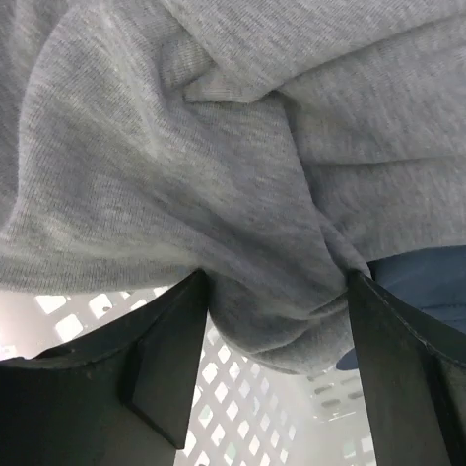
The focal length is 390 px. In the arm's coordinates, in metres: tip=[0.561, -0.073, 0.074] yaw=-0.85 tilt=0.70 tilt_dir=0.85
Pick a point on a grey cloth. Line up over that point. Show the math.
Grey cloth: pixel (276, 141)
Spot straight below the gripper: (277, 282)
Error right in the picture ~ 0.002 m
Error up in the picture ~ 0.051 m
Picture right, in the arm's axes = (cos(yaw), sin(yaw)) = (cos(-0.85), sin(-0.85)) = (0.660, -0.751)
Picture up, in the arm's axes = (-sin(yaw), cos(yaw)) = (0.751, 0.660)
Move = error right * picture right + error up * picture up = 0.002 * (0.660, -0.751) + 0.051 * (0.751, 0.660) = (0.040, 0.032) m
New position = tip + move = (0.561, -0.073) + (0.040, 0.032) = (0.601, -0.041) m
Distance to move = sqrt(0.040**2 + 0.032**2) = 0.051 m
Lined up before moving (within 0.02 m)? 0.051 >= 0.02, so no
